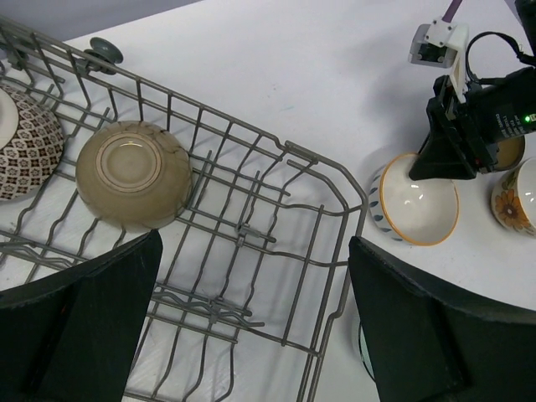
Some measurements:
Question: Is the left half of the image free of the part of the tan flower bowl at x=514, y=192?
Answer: yes

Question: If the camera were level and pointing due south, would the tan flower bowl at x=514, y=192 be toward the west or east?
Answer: west

